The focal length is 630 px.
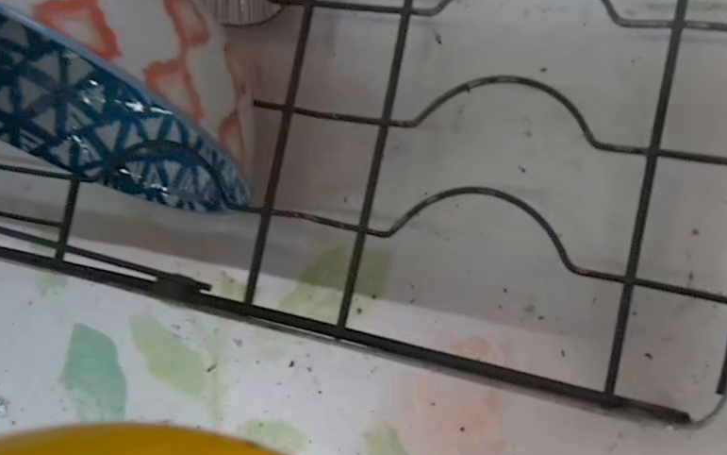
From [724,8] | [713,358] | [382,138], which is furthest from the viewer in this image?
[382,138]

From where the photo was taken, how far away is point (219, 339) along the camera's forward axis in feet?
0.876

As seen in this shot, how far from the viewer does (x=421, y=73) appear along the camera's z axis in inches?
9.69

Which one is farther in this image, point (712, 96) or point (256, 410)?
point (256, 410)

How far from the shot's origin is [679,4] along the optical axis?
0.672ft

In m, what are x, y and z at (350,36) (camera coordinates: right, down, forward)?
(-0.001, -0.064, 0.265)

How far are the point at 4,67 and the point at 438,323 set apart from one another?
0.171 meters

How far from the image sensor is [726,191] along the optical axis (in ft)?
0.606

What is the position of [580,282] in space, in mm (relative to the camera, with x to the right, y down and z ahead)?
(71, 17, 200)

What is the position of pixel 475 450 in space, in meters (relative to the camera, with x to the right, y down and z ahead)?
(0.037, 0.071, 0.205)

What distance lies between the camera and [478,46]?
0.237 metres

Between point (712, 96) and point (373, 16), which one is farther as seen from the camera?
point (373, 16)

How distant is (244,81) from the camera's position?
224 mm

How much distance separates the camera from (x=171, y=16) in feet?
0.650

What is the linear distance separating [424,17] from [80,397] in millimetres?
203

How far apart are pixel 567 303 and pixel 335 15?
139mm

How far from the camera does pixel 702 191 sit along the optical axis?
0.188 m

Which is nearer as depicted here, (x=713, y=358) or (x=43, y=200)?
(x=713, y=358)

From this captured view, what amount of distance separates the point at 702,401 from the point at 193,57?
17.3cm

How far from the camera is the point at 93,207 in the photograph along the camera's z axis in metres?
0.313

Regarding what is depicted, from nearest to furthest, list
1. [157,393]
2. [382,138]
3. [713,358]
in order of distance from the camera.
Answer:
[713,358] < [382,138] < [157,393]

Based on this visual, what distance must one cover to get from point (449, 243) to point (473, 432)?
0.207ft
